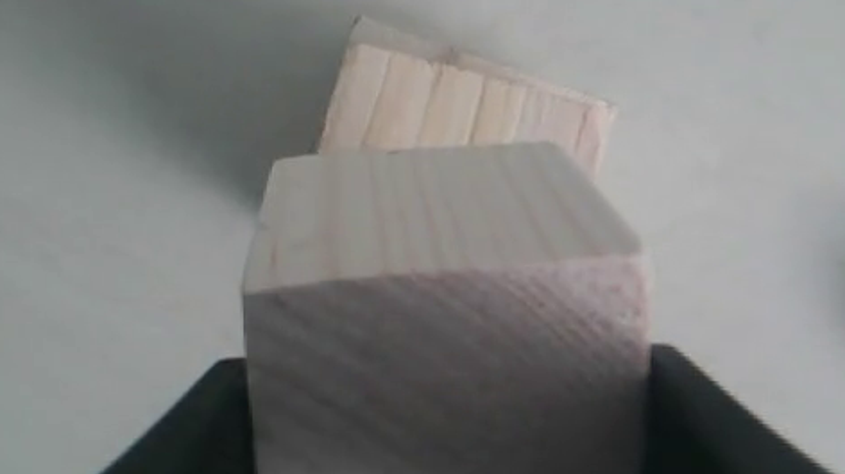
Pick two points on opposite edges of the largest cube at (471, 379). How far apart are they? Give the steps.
True size ≈ 4.8 cm
Opposite edges: (251, 394), (646, 368)
Size in the image = sqrt((646 - 251)^2 + (394 - 368)^2) = 396 px
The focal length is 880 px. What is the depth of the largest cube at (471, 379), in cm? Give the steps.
Depth = focal length * true size / size in the image = 880 * 4.8 / 396 = 10.7 cm
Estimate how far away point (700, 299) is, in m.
0.328
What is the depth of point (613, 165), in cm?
32.8
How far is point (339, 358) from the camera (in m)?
0.105
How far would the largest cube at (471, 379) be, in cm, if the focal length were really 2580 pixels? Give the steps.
Depth = focal length * true size / size in the image = 2580 * 4.8 / 396 = 31.3 cm
